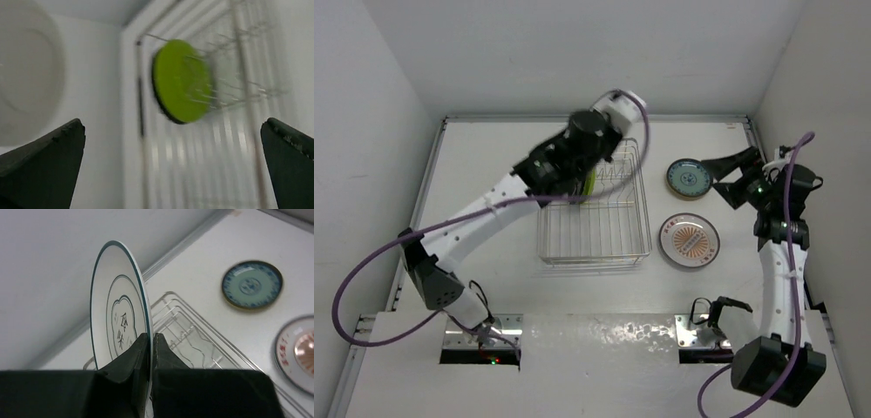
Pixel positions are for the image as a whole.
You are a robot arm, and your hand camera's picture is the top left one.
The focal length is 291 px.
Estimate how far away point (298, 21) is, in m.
0.413
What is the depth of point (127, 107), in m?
0.950
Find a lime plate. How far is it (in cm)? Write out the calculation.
Pixel: (182, 81)
Edges: (171, 39), (192, 121)
Size in the image = √((192 - 171)² + (121 - 39)²) = 85 px
Actual size ≈ 14.6 cm
Distance from the camera = focal length × actual size / size in the image = 291 × 14.6 / 85 = 50.0 cm
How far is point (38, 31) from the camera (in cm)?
31.8
